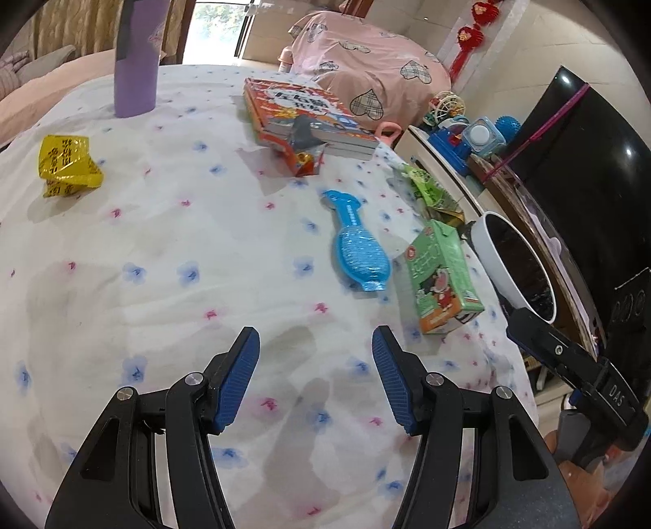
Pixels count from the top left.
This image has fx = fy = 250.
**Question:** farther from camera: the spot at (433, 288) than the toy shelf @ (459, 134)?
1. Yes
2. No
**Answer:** 2

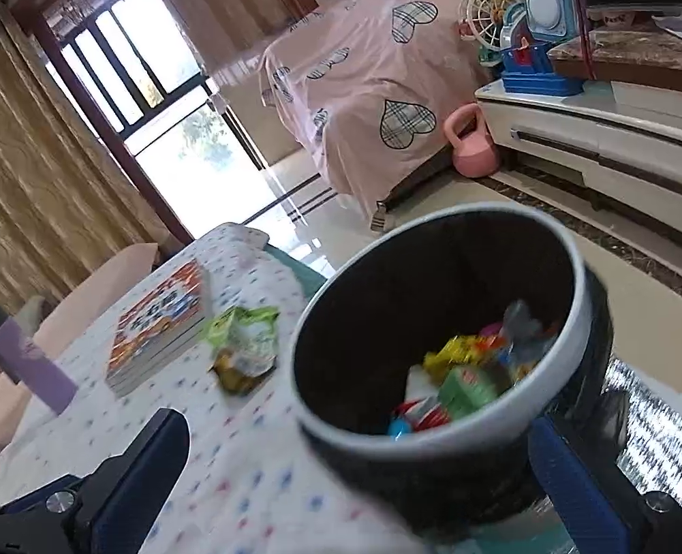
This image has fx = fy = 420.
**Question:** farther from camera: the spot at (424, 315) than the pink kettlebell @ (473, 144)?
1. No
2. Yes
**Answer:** 1

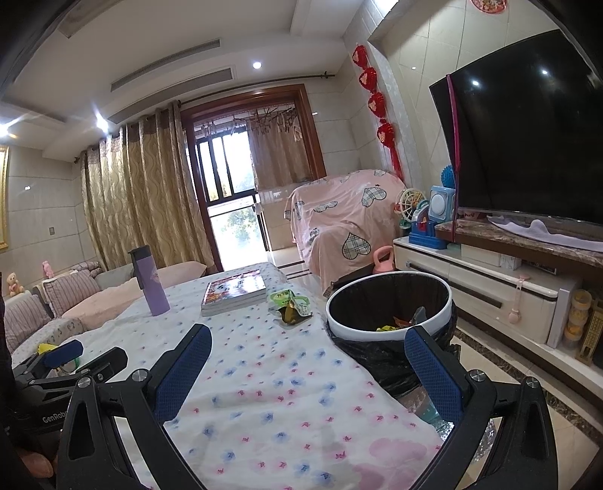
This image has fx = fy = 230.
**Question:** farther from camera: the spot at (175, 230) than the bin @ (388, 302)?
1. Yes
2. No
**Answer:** 1

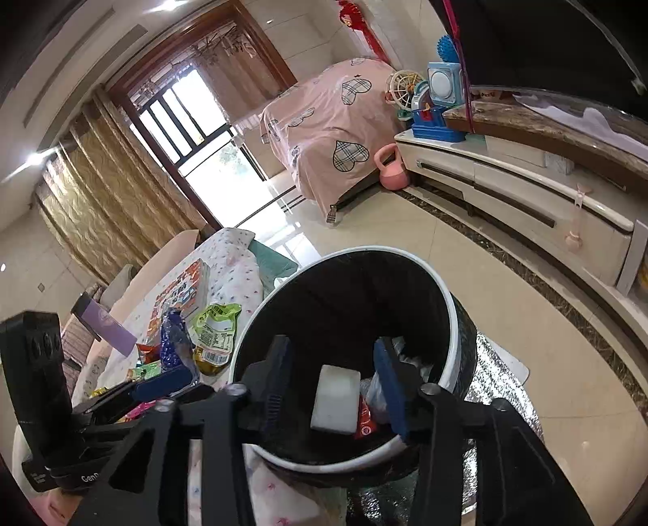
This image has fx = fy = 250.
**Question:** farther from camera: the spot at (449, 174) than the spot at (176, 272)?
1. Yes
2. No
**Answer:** 1

